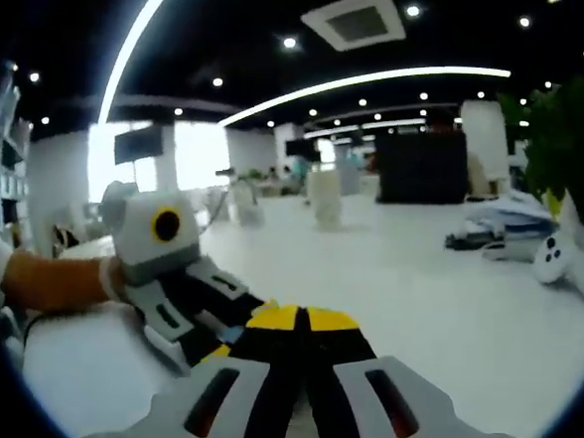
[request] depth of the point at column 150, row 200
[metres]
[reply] ~0.133 m
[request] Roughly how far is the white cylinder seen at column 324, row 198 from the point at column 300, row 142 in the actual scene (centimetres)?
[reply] ~430.3 cm
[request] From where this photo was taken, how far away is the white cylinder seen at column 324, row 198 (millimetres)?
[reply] ~448 mm
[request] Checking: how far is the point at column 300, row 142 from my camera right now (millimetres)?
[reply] ~4427 mm
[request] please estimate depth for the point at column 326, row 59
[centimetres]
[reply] ~292.2 cm
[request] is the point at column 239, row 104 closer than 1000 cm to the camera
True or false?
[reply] true
